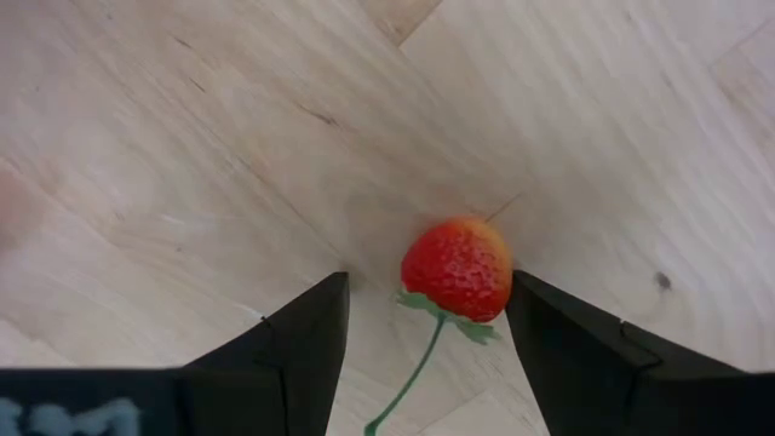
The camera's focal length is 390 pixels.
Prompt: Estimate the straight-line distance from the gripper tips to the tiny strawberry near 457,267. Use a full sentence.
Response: The tiny strawberry near 457,267 lies roughly 21 millimetres from the fingertips.

